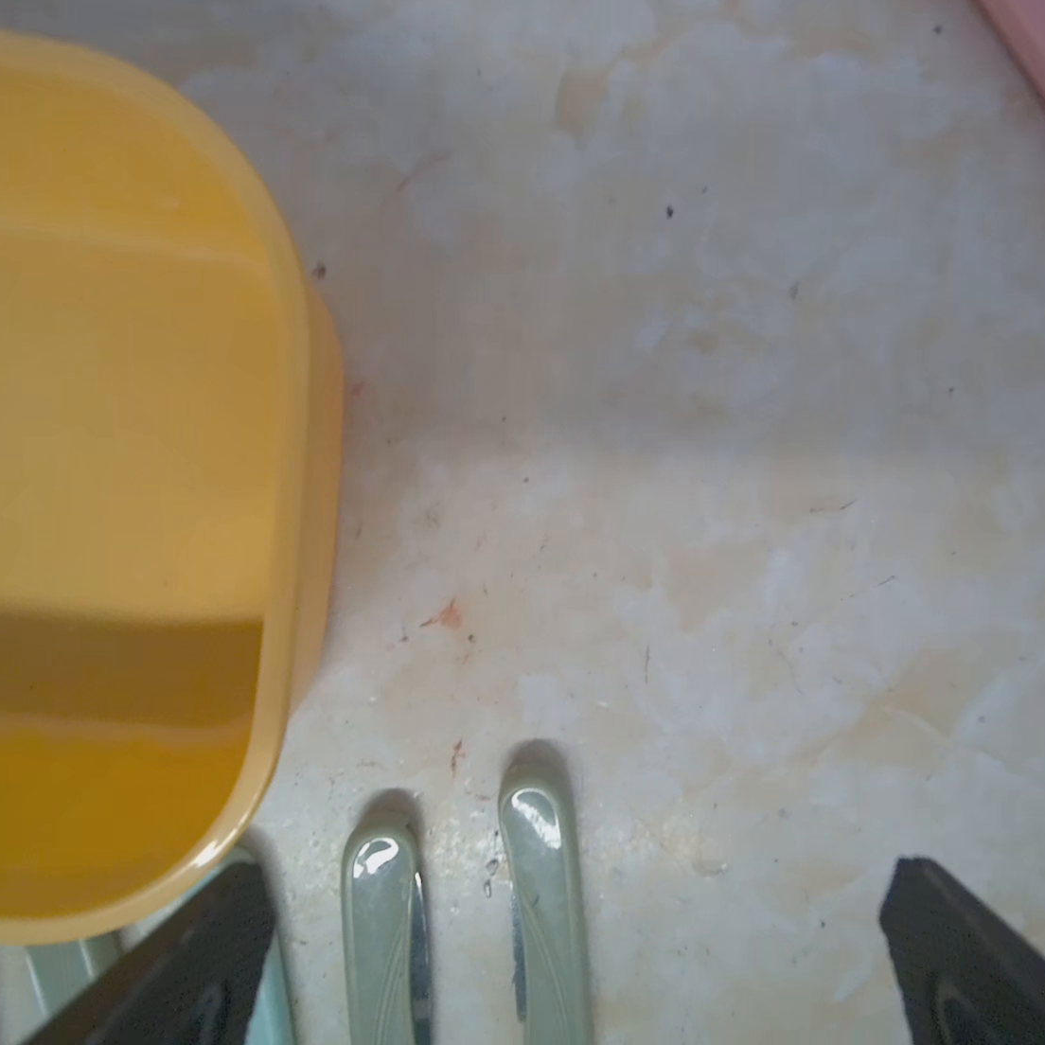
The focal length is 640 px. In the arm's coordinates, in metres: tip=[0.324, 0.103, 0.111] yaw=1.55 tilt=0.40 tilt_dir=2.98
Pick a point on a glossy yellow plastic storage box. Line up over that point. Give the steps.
Glossy yellow plastic storage box: at (13, 345)
Spot straight below the gripper: (570, 654)
Gap right in the picture ≈ -0.154 m
Gap up in the picture ≈ 0.085 m
Picture right, in the arm's axes = (cos(yaw), sin(yaw)) = (cos(1.55), sin(1.55)) = (0.021, 1.000)
Picture up, in the arm's axes = (-sin(yaw), cos(yaw)) = (-1.000, 0.021)
Move = gap right × picture right + gap up × picture up = -0.154 × (0.021, 1.000) + 0.085 × (-1.000, 0.021) = (-0.088, -0.152) m
Target = tip + move = (0.324, 0.103) + (-0.088, -0.152) = (0.236, -0.049) m
Distance to move = √((-0.088)² + (-0.152)²) = 0.176 m
Already lined up (within 0.02 m)? 0.176 ≥ 0.02, so no
